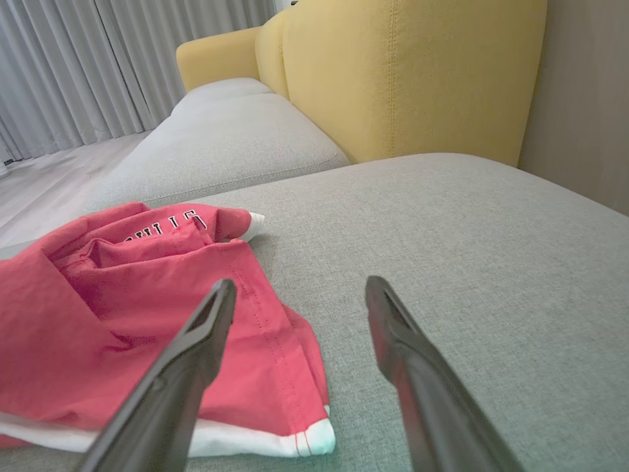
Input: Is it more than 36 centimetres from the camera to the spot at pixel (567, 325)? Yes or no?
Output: No.
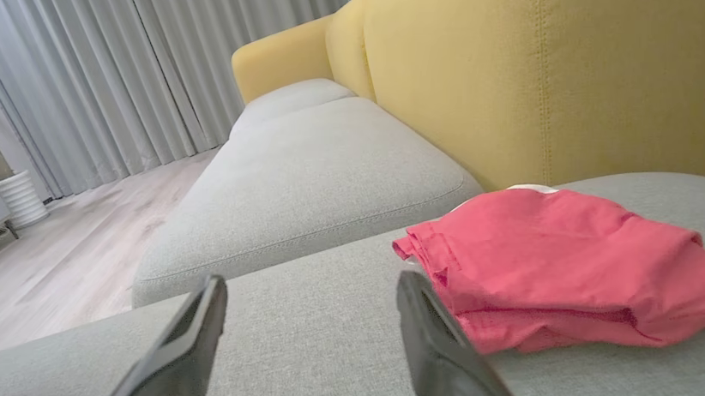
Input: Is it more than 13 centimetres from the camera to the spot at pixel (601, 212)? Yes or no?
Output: Yes.
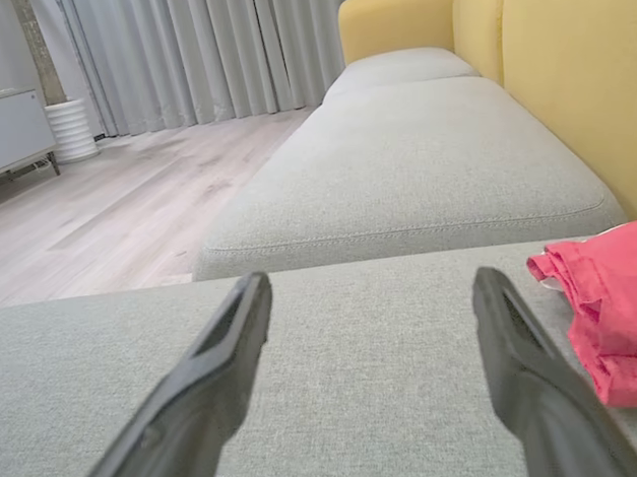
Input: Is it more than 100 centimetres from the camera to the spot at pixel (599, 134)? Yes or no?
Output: No.
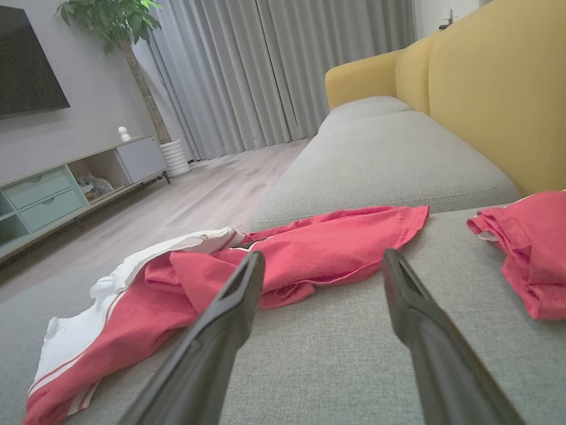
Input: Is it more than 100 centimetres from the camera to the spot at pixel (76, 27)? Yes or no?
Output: Yes.
